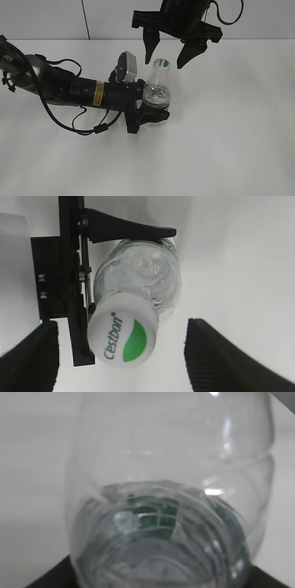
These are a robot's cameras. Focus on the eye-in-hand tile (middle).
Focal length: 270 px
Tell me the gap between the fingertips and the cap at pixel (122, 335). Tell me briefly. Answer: From the end effector fingertips to the cap at pixel (122, 335) it is 4 mm.
